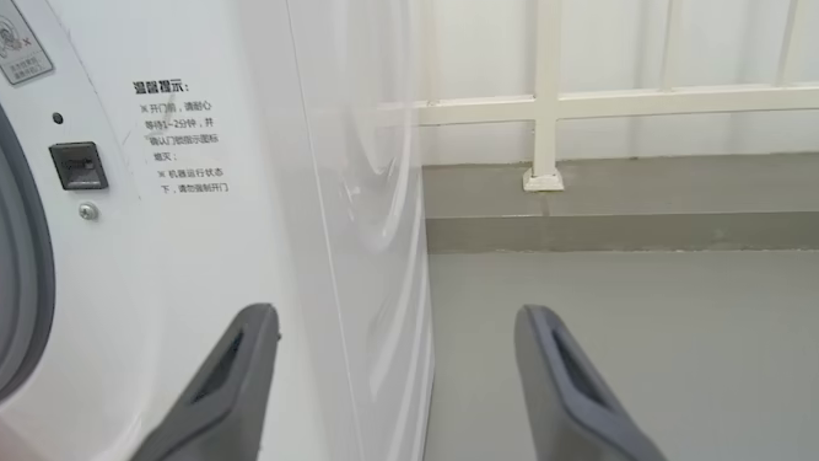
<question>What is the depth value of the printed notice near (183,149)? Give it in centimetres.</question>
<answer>24.3 centimetres</answer>
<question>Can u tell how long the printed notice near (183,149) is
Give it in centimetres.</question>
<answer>4.6 centimetres</answer>
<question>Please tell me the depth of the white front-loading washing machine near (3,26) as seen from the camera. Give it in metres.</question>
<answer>0.250 metres</answer>
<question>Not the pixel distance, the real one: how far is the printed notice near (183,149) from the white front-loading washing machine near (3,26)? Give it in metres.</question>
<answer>0.096 metres</answer>
